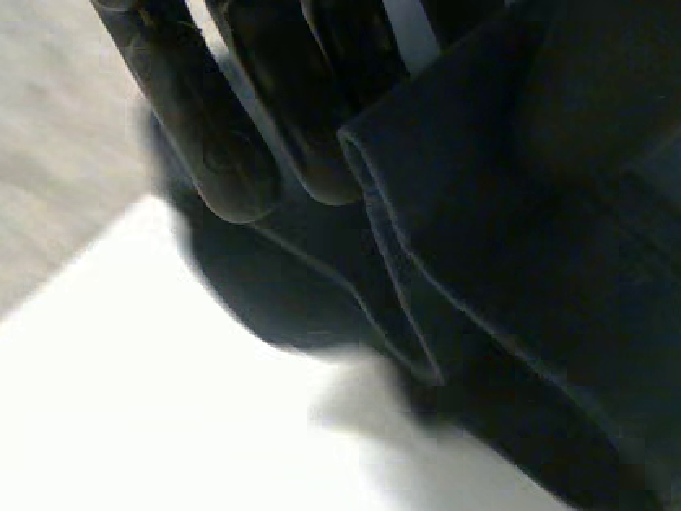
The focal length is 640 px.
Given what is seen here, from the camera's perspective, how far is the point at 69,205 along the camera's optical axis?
679 mm

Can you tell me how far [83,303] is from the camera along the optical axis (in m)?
0.522

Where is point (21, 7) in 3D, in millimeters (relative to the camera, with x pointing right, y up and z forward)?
(-307, 242, 637)

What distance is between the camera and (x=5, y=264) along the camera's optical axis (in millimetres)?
657

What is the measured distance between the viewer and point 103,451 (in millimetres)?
334

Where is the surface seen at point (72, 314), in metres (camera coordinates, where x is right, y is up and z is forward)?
(-0.203, -0.044, 0.516)

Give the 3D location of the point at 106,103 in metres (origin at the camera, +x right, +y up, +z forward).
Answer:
(-0.243, 0.160, 0.686)

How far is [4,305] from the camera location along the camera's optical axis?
660 mm

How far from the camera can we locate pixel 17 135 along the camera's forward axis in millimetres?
648

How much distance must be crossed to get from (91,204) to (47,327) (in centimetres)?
19.5

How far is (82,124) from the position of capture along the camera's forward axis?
0.676 meters

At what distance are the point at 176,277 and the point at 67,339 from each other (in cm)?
8.9

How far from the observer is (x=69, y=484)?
1.064 ft

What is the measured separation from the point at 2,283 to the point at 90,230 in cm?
9.3

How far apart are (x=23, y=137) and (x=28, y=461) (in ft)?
1.299

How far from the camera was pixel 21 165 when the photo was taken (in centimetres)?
65.4

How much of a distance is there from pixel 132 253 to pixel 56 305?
8.4cm
